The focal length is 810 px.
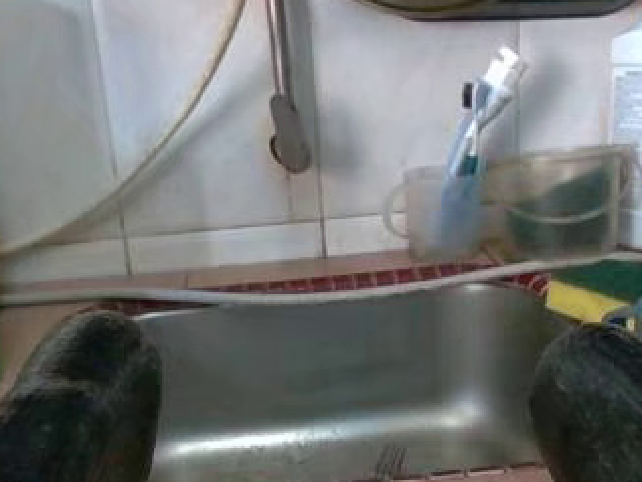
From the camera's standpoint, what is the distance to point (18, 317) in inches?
26.05

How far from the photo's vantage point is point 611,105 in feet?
2.385

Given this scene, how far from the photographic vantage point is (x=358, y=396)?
725 mm

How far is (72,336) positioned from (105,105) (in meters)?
0.670

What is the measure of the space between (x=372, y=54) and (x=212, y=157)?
174 mm

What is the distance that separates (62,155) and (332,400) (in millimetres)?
337

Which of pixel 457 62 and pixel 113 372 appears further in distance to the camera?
pixel 457 62

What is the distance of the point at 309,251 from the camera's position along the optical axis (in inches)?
30.82

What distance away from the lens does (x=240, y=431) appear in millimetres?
716

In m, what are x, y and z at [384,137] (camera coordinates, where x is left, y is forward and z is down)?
(-0.059, 0.762, -0.097)

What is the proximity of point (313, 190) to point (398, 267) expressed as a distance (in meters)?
0.113

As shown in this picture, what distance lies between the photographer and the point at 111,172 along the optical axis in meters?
0.742

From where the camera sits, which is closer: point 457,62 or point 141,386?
point 141,386

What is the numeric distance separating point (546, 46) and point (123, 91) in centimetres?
39.1

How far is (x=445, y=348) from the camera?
0.715 meters

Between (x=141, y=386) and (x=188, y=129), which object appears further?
(x=188, y=129)

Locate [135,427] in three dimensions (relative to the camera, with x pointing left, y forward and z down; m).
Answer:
(0.022, 0.090, 0.022)

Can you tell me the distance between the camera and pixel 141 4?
71.1 centimetres

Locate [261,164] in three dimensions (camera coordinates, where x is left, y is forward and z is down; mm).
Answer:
(56, 756, -71)

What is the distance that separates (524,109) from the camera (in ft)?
2.525
